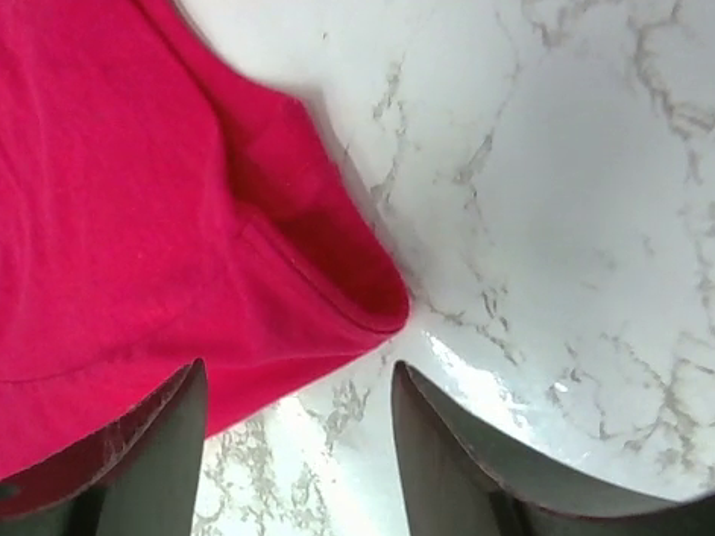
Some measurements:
Given the surface at x=298, y=527 and the surface at x=445, y=319, return the one farther from the camera. Answer in a sentence.
=> Of the surface at x=298, y=527 and the surface at x=445, y=319, the camera is farther from the surface at x=298, y=527.
The surface at x=386, y=227 — depth? No need to be exact. Answer in a sentence.
=> The surface at x=386, y=227 has a depth from the camera of 19 centimetres.
Is the surface at x=389, y=304 farther from the camera than the surface at x=639, y=362, or is it the other way around? Answer in a sentence.
=> From the camera's viewpoint, the farther of the surface at x=389, y=304 and the surface at x=639, y=362 is the surface at x=389, y=304.
Checking: how far is the surface at x=577, y=111 from my camera right now? No need to be exact. Answer in a sentence.
=> In this image, the depth of the surface at x=577, y=111 is roughly 16 centimetres.
How far away from the viewer does the surface at x=336, y=111 sit? No need to be exact. Answer in a sentence.
=> In camera coordinates, the surface at x=336, y=111 has a depth of 19 centimetres.
